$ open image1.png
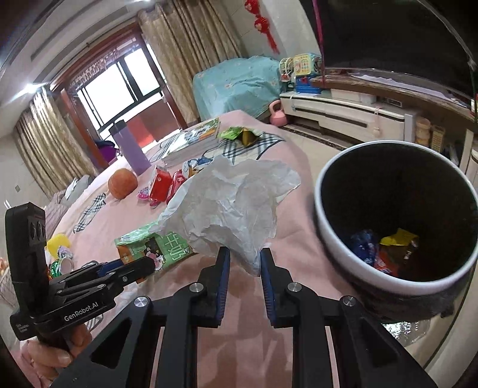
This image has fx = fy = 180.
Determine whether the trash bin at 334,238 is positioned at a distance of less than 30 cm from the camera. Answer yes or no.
Yes
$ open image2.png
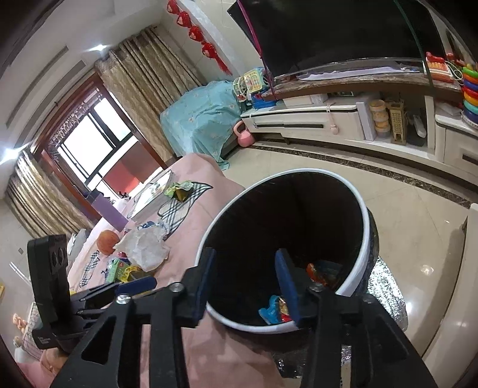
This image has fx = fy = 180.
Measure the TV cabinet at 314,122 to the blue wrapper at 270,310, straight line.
~106 cm
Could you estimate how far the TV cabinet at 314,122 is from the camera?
~97 cm
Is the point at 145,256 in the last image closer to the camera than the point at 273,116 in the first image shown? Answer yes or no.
Yes
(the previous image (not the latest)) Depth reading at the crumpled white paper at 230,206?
~12 cm
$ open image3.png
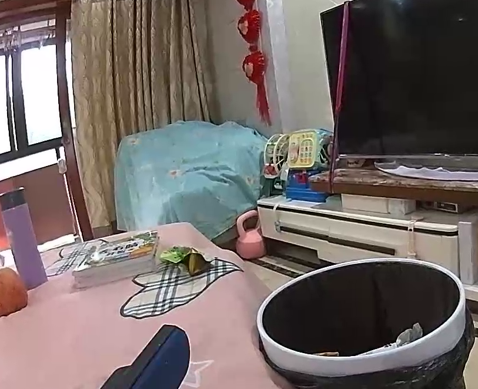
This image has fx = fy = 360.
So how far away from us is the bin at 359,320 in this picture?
~40 cm
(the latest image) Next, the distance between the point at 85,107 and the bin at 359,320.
~255 cm
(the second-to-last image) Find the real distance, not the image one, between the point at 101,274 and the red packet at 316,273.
~63 cm
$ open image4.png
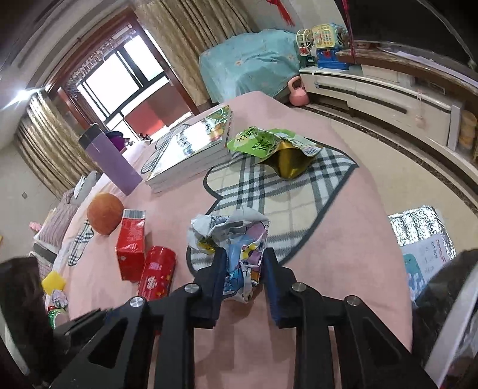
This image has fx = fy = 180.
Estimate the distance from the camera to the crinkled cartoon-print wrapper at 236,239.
~13 cm
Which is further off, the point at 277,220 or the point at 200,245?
The point at 277,220
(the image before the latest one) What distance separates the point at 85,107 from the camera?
~245 cm
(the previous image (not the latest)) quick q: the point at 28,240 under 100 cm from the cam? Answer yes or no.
Yes
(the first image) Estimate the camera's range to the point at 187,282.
~18 cm
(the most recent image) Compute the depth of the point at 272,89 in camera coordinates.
~124 cm
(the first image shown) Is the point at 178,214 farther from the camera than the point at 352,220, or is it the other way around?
The point at 352,220
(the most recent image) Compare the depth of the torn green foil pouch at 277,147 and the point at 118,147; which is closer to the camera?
The torn green foil pouch at 277,147
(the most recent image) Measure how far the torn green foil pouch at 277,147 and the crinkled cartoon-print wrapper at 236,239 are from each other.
~8 cm
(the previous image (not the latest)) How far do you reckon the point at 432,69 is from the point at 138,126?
~213 cm
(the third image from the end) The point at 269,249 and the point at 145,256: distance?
~21 cm
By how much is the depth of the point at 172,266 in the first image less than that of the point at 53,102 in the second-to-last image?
350 cm
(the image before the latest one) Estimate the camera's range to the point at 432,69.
~112 cm
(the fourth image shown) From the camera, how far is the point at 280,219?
~15 cm
